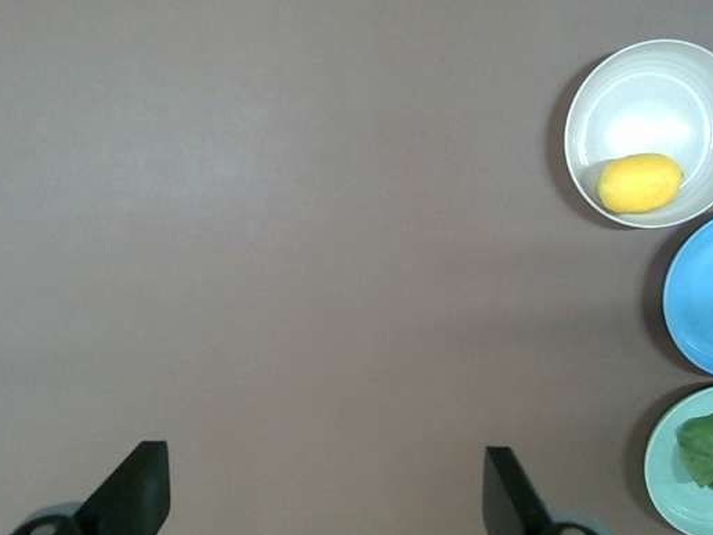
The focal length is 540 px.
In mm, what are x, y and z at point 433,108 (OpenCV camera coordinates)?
(85, -177, 595)

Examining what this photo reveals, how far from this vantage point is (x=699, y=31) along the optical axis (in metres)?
0.576

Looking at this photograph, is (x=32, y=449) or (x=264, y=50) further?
(x=32, y=449)

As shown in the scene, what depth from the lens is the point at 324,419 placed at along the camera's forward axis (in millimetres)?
650

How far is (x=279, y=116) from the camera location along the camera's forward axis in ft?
1.972

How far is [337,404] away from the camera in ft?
2.123

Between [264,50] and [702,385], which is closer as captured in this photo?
[264,50]

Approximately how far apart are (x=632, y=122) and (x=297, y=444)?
21.17 inches

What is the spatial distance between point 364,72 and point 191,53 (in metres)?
0.193

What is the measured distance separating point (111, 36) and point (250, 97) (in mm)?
168

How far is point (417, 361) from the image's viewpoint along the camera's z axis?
636mm

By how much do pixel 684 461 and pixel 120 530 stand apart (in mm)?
699

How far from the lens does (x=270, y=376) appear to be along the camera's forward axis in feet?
2.115

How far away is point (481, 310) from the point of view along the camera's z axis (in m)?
0.626

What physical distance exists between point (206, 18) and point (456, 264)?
39.1 cm

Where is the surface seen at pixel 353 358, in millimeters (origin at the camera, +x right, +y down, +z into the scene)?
(-4, 109, 639)

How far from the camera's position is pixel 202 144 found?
60.8 centimetres

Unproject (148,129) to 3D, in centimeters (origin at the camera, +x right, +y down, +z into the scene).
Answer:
(-23.5, -15.6, 60.7)

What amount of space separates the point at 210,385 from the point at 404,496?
276 mm

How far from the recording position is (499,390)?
2.095 ft

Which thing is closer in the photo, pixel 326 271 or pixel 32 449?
pixel 326 271
